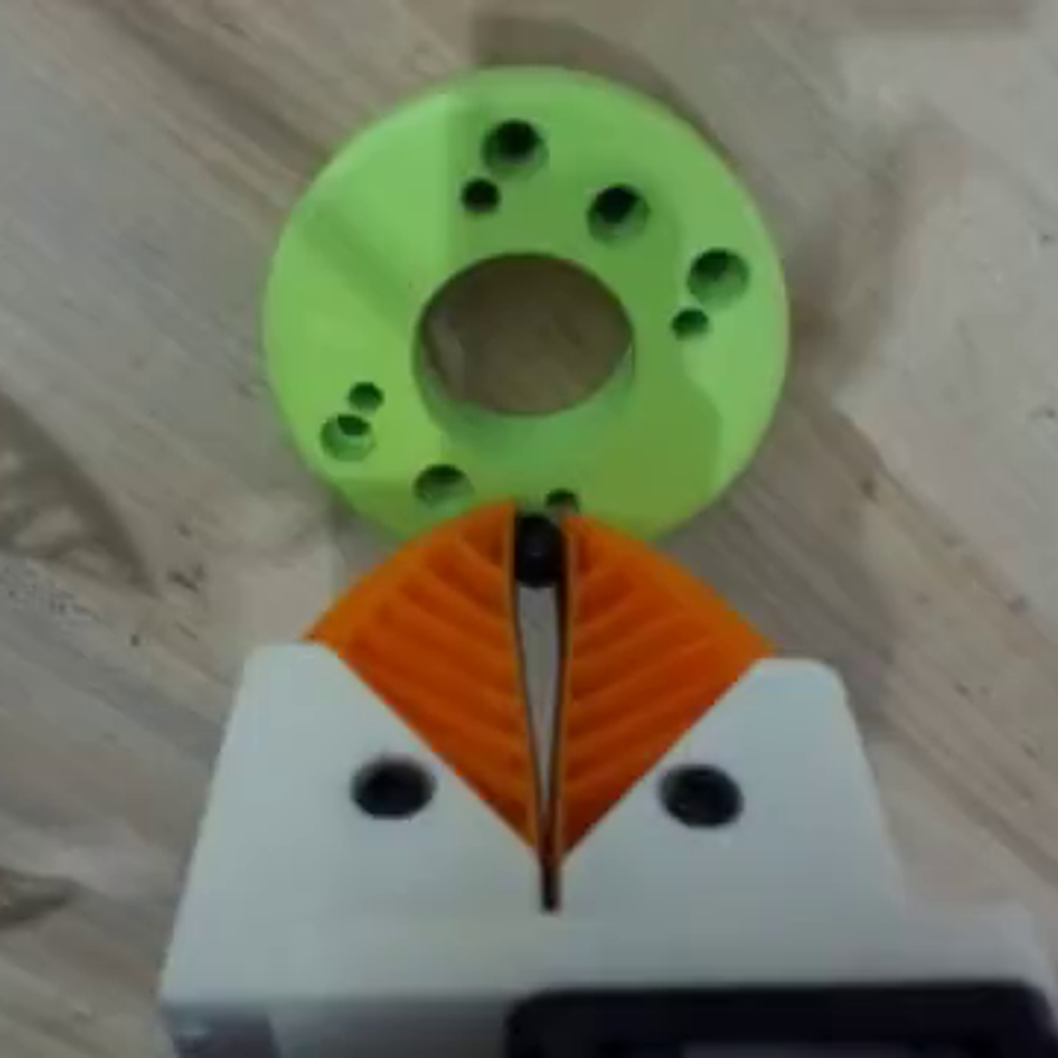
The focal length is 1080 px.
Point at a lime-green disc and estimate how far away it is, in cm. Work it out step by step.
Location: (533, 163)
Endpoints: (265, 301), (786, 301)
Span in the image = 786 − 265 = 521 px
Real span ≈ 8.5 cm
Distance = focal length × real span / span in the image = 1080 × 8.5 / 521 = 17.6 cm
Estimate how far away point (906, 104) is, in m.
0.178
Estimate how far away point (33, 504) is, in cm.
21.7
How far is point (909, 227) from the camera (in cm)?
18.8
